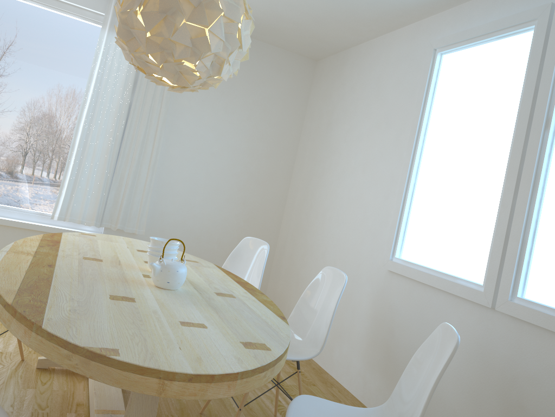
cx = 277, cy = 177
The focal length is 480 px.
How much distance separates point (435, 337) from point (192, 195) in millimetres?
3214

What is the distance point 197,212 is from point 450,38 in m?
2.74

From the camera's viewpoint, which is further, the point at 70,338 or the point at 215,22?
the point at 215,22

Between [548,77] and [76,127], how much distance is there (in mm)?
3585

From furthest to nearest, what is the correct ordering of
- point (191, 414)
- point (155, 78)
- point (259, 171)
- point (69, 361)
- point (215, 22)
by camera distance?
1. point (259, 171)
2. point (191, 414)
3. point (155, 78)
4. point (215, 22)
5. point (69, 361)

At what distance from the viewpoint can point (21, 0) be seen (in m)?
4.08

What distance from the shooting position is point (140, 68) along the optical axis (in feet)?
7.27

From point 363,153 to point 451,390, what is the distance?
73.4 inches

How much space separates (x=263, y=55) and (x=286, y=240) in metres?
1.87

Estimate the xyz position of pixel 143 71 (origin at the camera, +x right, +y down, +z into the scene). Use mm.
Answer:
(-617, -492, 2216)

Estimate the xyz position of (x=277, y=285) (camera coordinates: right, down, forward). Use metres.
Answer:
(0.00, 1.06, 4.75)

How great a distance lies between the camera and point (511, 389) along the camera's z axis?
2233 millimetres

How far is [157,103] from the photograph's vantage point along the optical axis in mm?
4396

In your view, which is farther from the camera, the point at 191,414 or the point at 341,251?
the point at 341,251

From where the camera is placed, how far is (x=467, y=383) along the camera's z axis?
2461 mm

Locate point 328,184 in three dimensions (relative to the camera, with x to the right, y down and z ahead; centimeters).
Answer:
(45, 5, 426)

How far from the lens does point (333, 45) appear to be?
14.7 feet

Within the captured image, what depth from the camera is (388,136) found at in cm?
358

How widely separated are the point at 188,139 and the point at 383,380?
2721 mm

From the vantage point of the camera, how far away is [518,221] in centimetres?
234

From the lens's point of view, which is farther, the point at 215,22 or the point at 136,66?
the point at 136,66

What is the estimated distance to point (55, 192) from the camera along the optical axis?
425 centimetres

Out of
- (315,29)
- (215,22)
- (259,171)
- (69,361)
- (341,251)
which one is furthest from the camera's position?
(259,171)
